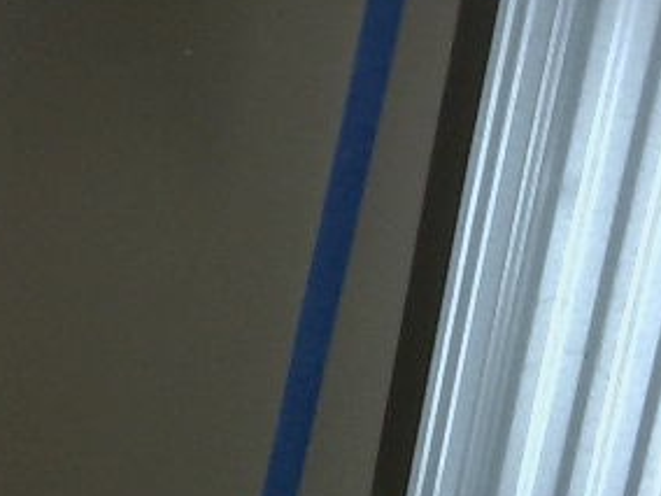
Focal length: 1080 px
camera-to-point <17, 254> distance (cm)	30.3
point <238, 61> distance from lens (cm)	28.6
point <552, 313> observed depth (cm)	29.8
